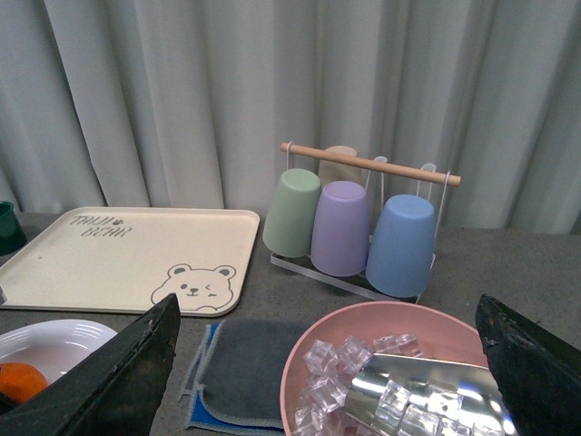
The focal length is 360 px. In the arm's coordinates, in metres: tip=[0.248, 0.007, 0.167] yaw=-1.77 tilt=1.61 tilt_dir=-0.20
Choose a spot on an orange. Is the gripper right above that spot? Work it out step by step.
Orange: pixel (20, 382)
Spot straight below the gripper: below the picture
Error right in the picture ≈ -0.264 m
Error up in the picture ≈ 0.146 m
Picture right, in the arm's axes = (cos(yaw), sin(yaw)) = (cos(-1.77), sin(-1.77)) = (-0.198, -0.980)
Picture up, in the arm's axes = (-sin(yaw), cos(yaw)) = (0.980, -0.198)
Move = error right × picture right + error up × picture up = -0.264 × (-0.198, -0.980) + 0.146 × (0.980, -0.198) = (0.195, 0.230) m
New position = tip + move = (0.248, 0.007) + (0.195, 0.230) = (0.443, 0.237) m
Distance to move = √(0.195² + 0.230²) = 0.302 m
Lined up (within 0.02 m)? 0.302 ≥ 0.02, so no
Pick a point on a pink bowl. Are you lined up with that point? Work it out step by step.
Pink bowl: pixel (354, 331)
Spot straight below the gripper: below the picture
Error right in the picture ≈ 0.049 m
Error up in the picture ≈ 0.188 m
Picture right, in the arm's axes = (cos(yaw), sin(yaw)) = (cos(-1.77), sin(-1.77)) = (-0.198, -0.980)
Picture up, in the arm's axes = (-sin(yaw), cos(yaw)) = (0.980, -0.198)
Move = error right × picture right + error up × picture up = 0.049 × (-0.198, -0.980) + 0.188 × (0.980, -0.198) = (0.175, -0.085) m
New position = tip + move = (0.248, 0.007) + (0.175, -0.085) = (0.423, -0.078) m
Distance to move = √(0.175² + (-0.085)²) = 0.195 m
Lined up (within 0.02 m)? 0.195 ≥ 0.02, so no
